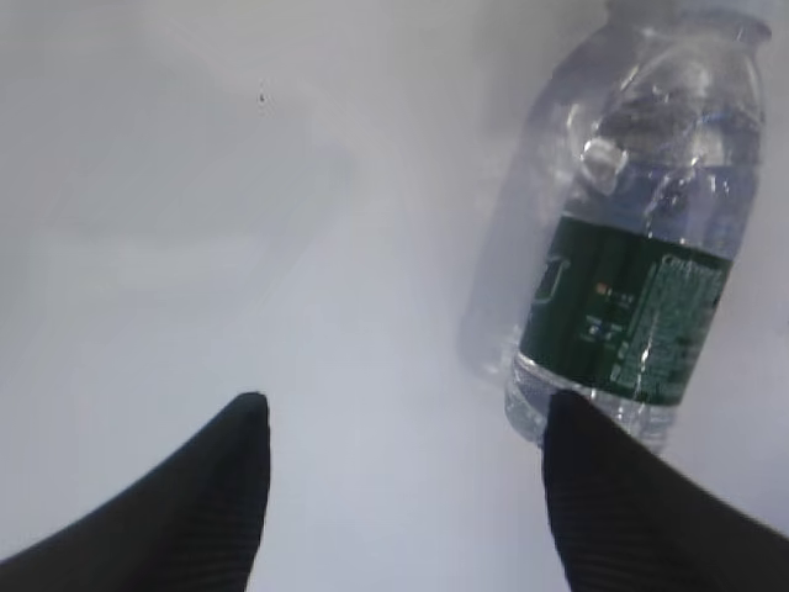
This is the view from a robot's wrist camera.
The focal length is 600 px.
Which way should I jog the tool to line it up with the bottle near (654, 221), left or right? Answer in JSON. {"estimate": "right"}
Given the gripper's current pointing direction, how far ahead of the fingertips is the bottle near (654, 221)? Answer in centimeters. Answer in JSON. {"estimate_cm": 8.6}
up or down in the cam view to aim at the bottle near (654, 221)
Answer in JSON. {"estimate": "up"}
